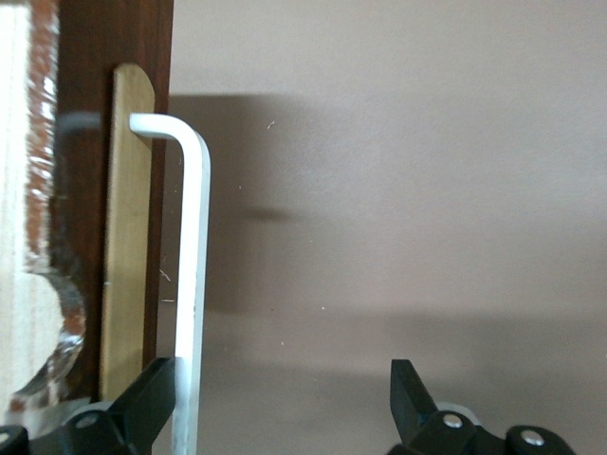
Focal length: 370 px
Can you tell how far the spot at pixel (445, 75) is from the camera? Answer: About 27.4 cm from the camera.
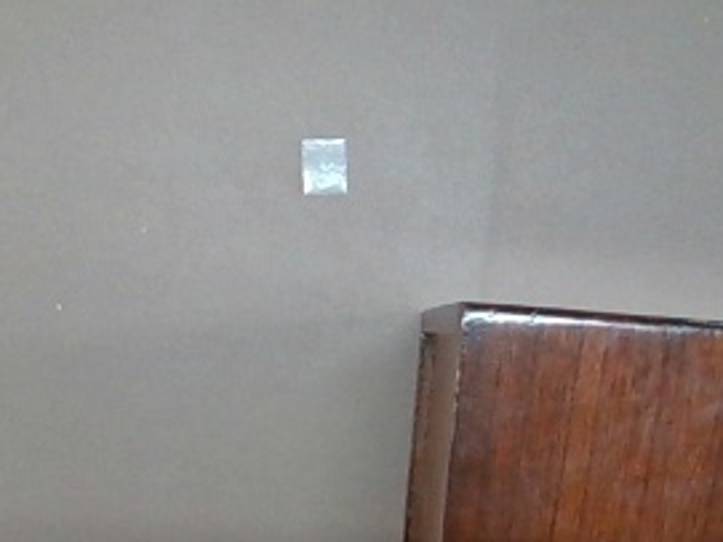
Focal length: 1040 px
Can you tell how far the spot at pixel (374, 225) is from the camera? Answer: About 57.5 cm from the camera.
